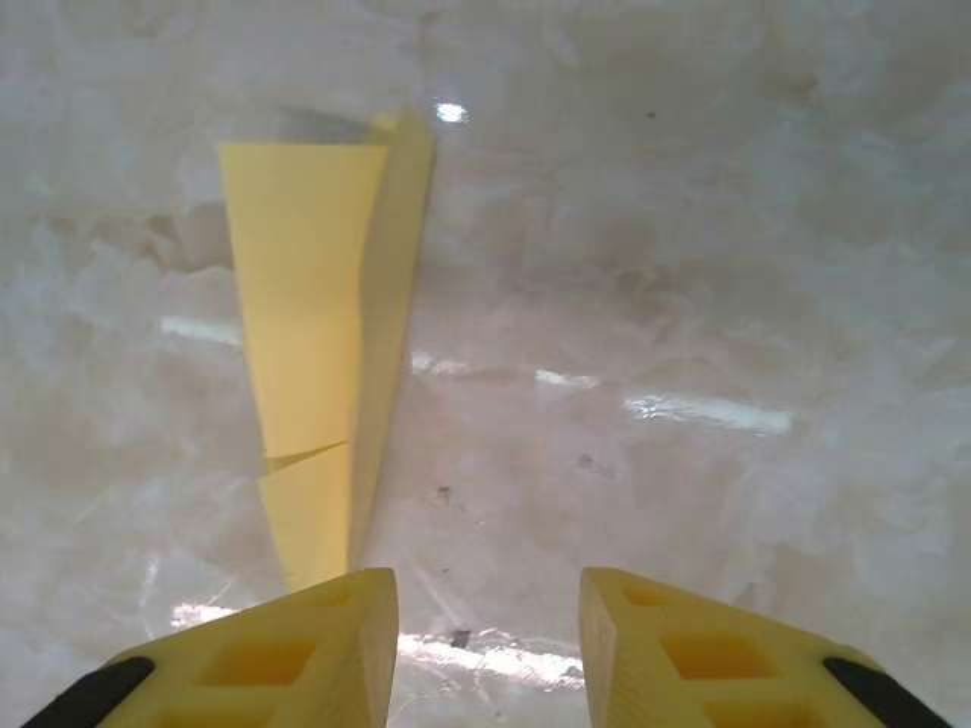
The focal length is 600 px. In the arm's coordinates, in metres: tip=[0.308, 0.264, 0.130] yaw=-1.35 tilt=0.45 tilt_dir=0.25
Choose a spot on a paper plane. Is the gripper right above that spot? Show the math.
Paper plane: at (313, 334)
Where the gripper would land: (491, 466)
Error right in the picture ≈ -0.063 m
Error up in the picture ≈ 0.047 m
Picture right, in the arm's axes = (cos(yaw), sin(yaw)) = (cos(-1.35), sin(-1.35)) = (0.219, -0.976)
Picture up, in the arm's axes = (-sin(yaw), cos(yaw)) = (0.976, 0.219)
Move = error right × picture right + error up × picture up = -0.063 × (0.219, -0.976) + 0.047 × (0.976, 0.219) = (0.032, 0.072) m
Target = tip + move = (0.308, 0.264) + (0.032, 0.072) = (0.340, 0.336) m
Length of the move = √(0.032² + 0.072²) = 0.079 m
Lined up (within 0.02 m)? 0.079 ≥ 0.02, so no
